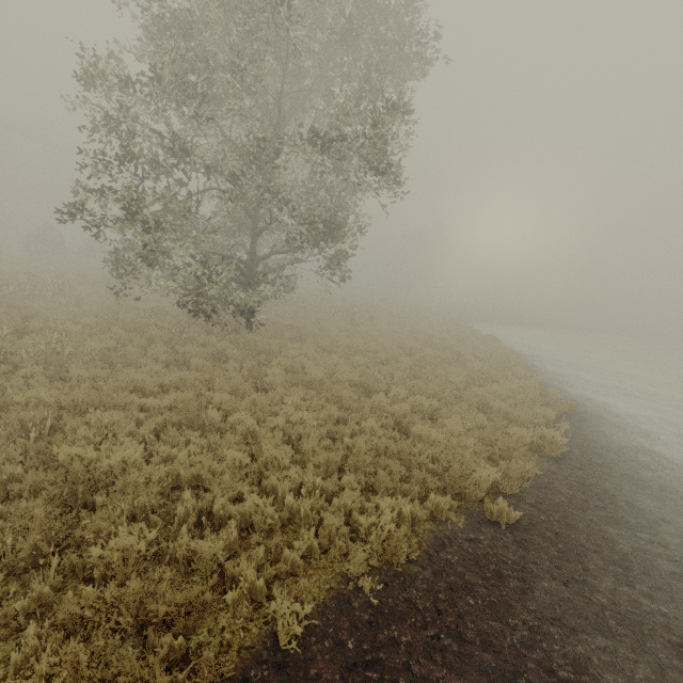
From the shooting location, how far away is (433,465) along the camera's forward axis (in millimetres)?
7000

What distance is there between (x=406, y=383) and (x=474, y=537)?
645 centimetres

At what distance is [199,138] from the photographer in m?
11.9

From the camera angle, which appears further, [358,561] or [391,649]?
[358,561]

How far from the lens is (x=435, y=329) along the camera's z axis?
2508cm

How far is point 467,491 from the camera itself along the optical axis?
651cm

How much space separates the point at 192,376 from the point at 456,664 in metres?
7.84

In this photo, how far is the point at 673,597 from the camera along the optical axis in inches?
199

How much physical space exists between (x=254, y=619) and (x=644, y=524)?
747cm

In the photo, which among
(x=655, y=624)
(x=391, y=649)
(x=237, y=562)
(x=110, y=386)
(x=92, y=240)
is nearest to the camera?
(x=391, y=649)

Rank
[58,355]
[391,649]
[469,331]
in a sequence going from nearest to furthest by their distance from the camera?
[391,649], [58,355], [469,331]

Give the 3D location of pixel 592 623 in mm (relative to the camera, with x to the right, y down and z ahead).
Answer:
(3260, 3661, 4430)

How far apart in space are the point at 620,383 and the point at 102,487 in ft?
79.0

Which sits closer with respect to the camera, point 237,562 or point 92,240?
point 237,562

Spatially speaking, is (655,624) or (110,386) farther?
(110,386)

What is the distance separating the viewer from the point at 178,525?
474 centimetres

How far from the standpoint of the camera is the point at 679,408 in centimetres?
1611

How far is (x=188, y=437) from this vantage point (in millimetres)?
6801

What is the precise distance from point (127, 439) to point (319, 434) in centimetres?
366

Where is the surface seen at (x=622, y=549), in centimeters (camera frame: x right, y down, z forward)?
(485, 358, 589)

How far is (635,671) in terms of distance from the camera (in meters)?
3.93

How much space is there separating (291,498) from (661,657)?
4.99m
